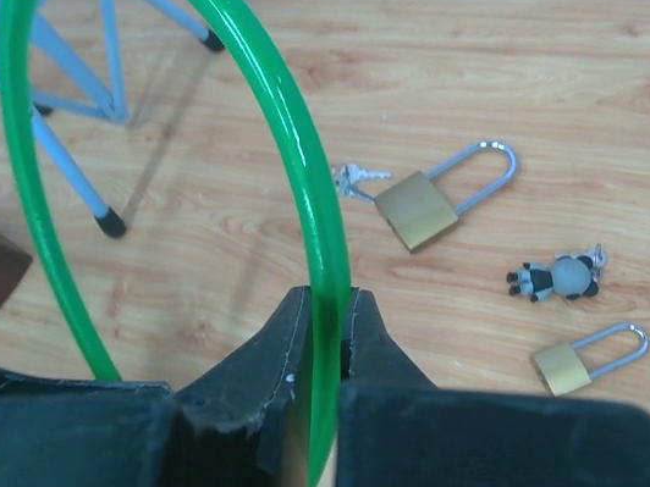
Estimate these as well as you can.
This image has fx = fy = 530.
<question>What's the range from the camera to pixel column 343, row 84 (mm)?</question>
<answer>It's about 501 millimeters away.</answer>
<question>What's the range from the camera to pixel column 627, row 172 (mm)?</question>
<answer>It's about 385 millimeters away.</answer>
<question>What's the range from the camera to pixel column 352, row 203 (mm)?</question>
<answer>It's about 439 millimeters away.</answer>
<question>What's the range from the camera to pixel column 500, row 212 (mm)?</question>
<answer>It's about 399 millimeters away.</answer>
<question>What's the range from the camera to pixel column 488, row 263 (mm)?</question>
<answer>It's about 384 millimeters away.</answer>
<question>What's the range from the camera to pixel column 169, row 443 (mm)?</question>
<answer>It's about 38 millimeters away.</answer>
